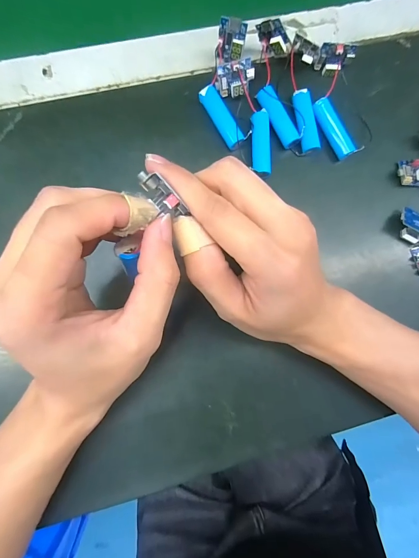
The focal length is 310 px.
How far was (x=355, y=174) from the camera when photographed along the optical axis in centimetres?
25.4

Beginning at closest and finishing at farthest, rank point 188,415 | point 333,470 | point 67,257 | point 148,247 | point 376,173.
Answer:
point 67,257, point 148,247, point 188,415, point 376,173, point 333,470

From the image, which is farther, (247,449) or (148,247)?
(247,449)

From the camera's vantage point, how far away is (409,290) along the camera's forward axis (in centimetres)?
25.6

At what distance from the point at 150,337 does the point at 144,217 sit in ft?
0.18

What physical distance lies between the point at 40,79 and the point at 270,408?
0.32 meters

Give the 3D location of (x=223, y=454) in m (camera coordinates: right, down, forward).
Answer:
(0.010, 0.130, 0.228)

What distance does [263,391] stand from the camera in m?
0.23

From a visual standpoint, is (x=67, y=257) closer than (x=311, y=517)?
Yes

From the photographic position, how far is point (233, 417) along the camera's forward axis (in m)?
0.23

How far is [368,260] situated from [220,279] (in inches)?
6.29

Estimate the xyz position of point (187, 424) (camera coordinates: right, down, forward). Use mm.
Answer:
(-16, 106, 226)

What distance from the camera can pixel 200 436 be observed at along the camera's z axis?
0.744ft

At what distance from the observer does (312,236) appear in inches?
5.92

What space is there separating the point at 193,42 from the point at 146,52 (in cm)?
4.0

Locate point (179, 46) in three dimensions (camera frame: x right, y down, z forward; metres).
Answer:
(-0.025, -0.193, 0.256)

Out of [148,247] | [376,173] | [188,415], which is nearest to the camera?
[148,247]

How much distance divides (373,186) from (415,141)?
0.06 meters

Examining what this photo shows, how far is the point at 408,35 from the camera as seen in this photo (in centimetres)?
27.9

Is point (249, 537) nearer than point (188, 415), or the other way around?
point (188, 415)

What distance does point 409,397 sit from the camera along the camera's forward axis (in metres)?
0.20

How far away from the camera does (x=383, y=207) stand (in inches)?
10.27

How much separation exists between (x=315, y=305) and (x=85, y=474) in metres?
0.20
